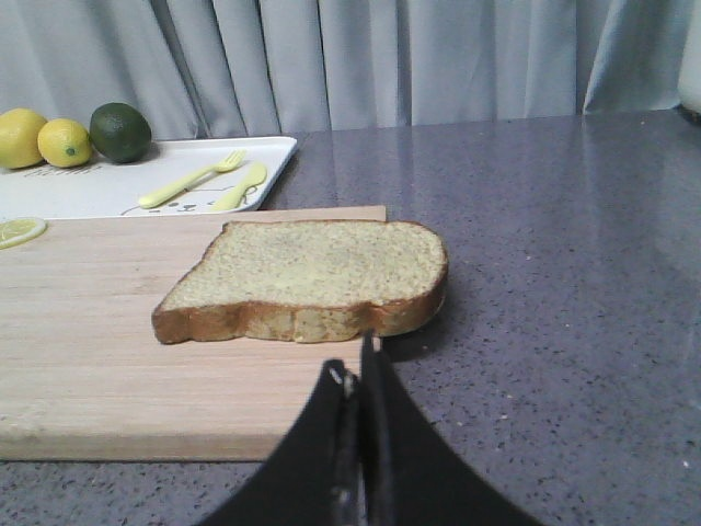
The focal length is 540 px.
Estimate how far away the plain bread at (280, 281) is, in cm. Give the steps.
Physical size ≈ 13.9 cm
Edges: (178, 282), (446, 280)
Apparent size = sqrt((446 - 178)^2 + (282 - 280)^2) = 268 px
Depth = focal length * physical size / apparent size = 540 * 13.9 / 268 = 28.0 cm
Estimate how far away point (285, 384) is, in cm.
23.0
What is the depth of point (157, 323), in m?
0.259
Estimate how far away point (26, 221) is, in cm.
43.0
